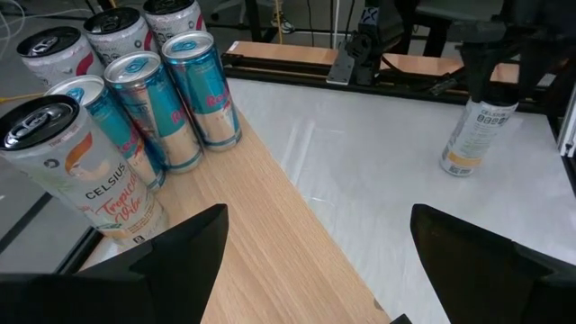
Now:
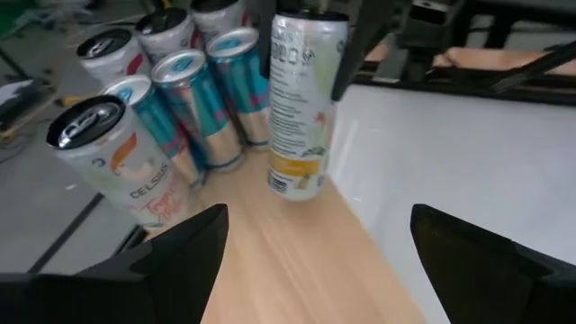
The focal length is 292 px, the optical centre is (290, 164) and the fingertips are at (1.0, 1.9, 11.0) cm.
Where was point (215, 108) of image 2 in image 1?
[172, 109]
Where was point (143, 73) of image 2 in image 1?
[95, 73]
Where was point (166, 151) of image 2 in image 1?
[123, 152]
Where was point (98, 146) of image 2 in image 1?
[50, 146]
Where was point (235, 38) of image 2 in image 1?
[191, 40]
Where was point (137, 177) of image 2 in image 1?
[93, 178]
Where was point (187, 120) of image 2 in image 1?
[143, 120]
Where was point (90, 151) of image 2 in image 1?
[41, 152]
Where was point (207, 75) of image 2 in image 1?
[163, 76]
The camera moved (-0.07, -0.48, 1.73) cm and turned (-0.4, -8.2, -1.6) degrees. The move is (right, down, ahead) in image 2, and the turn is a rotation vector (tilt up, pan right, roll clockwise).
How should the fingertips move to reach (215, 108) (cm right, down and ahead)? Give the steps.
Same point in image 1: (172, 109)
Lens distortion: small
With the camera's turn undone = (172, 109) rotated by (0.4, 8.2, 1.6) degrees = (220, 107)
Parallax in x = 220 - 215 = 5 px, too small to triangulate
Depth by eye ≈ 29.0 cm
Right of the camera = (x - centre x) × depth / focal length = (215 - 290) × 29.0 / 292 = -7.4 cm
Down from the camera = (y - centre y) × depth / focal length = (108 - 164) × 29.0 / 292 = -5.6 cm
Offset = (right, down, depth) - fingertips = (-7.4, -5.6, 29.0) - (1.0, 1.9, 11.0) = (-8.4, -7.5, 18.0) cm
If I closed now, would that point be between the fingertips? no
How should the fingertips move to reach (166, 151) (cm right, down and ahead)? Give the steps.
Same point in image 1: (123, 152)
Lens distortion: small
With the camera's turn undone = (123, 152) rotated by (0.4, 8.2, 1.6) degrees = (175, 147)
Parallax in x = 175 - 166 = 9 px, too small to triangulate
Depth by eye ≈ 28.5 cm
Right of the camera = (x - centre x) × depth / focal length = (166 - 290) × 28.5 / 292 = -12.1 cm
Down from the camera = (y - centre y) × depth / focal length = (151 - 164) × 28.5 / 292 = -1.3 cm
Offset = (right, down, depth) - fingertips = (-12.1, -1.3, 28.5) - (1.0, 1.9, 11.0) = (-13.1, -3.2, 17.5) cm
If I closed now, would that point be between the fingertips? no
